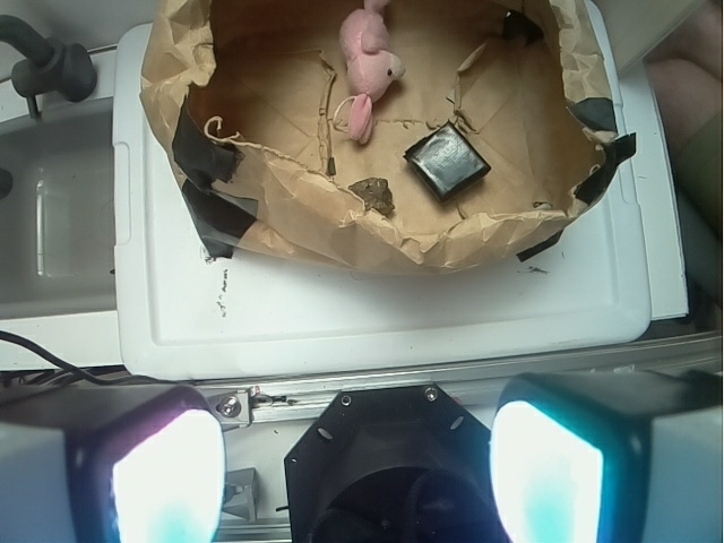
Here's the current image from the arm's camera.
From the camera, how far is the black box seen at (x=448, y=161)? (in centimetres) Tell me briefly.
I'd say 26.4 cm.
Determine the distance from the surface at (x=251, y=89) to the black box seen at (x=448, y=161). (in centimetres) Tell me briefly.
I get 16.6 cm.
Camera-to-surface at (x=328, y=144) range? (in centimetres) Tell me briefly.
Looks like 28.8 cm.
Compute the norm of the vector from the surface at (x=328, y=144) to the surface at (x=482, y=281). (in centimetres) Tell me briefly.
roughly 15.7 cm
